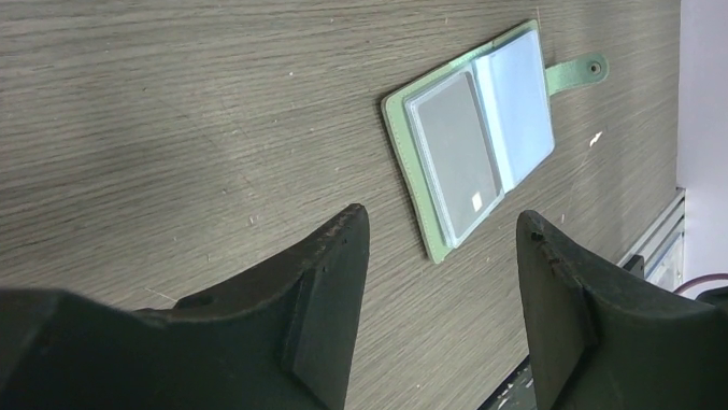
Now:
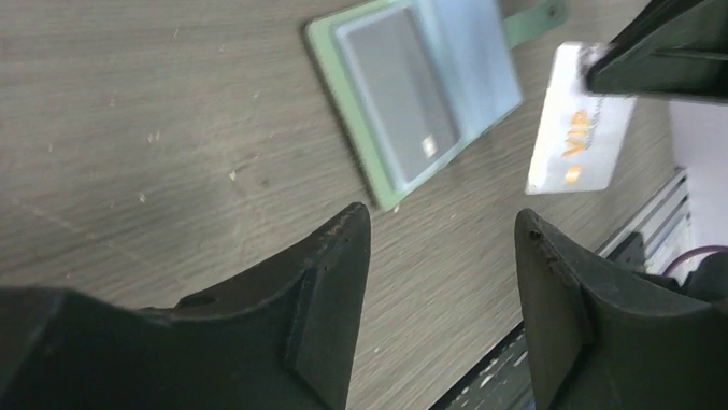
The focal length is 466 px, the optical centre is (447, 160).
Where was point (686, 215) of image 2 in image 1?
[682, 233]
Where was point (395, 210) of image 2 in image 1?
[442, 260]
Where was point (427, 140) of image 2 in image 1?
[476, 195]
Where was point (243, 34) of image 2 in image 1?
[330, 112]
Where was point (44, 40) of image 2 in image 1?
[174, 139]
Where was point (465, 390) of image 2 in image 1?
out of view
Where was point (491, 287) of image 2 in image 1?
[514, 320]
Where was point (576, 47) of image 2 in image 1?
moved
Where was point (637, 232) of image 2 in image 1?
[638, 256]
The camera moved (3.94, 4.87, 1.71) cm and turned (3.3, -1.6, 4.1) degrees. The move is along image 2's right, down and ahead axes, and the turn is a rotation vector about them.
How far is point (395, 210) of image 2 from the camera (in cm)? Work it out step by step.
In image 1: (442, 260)
Lens distortion: small
Without the rotation = (442, 260) rotated by (-3.3, 1.6, -4.1) degrees = (463, 288)
Disparity in y = 288 - 210 = 78 px
Pixels from centre = 288 - 160 = 128 px
Depth = (focal length * move down - pixels from centre * move ahead) / disparity = (466 * 4.87 - 128 * 1.71) / 78 = (2269.42 - 218.88) / 78 = 2050.54 / 78 = 26.3 cm
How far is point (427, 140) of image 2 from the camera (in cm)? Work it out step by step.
In image 1: (476, 195)
Lens distortion: small
Without the rotation = (476, 195) rotated by (-3.3, 1.6, -4.1) degrees = (493, 220)
Disparity in y = 220 - 140 = 80 px
Pixels from centre = 220 - 160 = 60 px
Depth = (focal length * move down - pixels from centre * move ahead) / disparity = (466 * 4.87 - 60 * 1.71) / 80 = (2269.42 - 102.6) / 80 = 2166.82 / 80 = 27.1 cm
